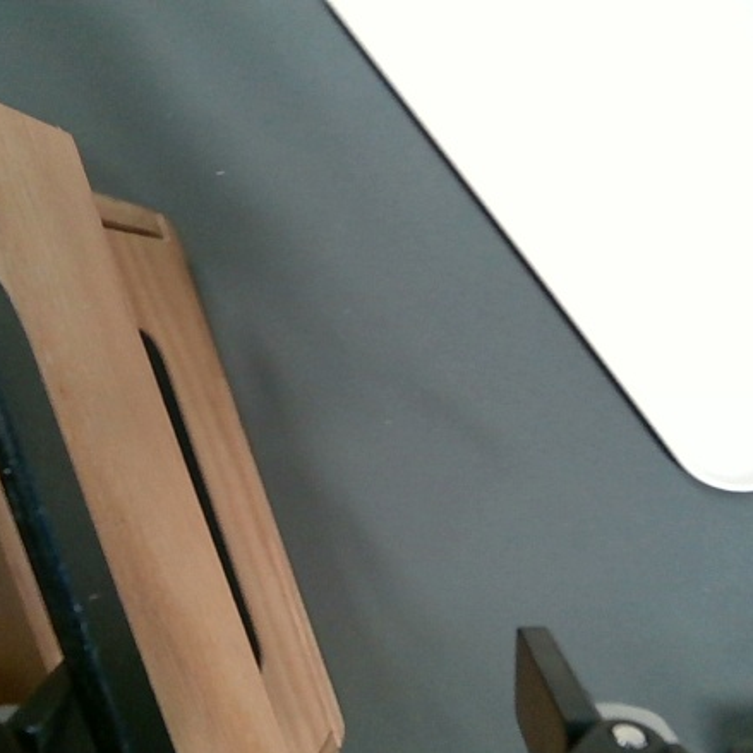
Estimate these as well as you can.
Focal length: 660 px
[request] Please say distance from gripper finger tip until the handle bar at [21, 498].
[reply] 0.073m
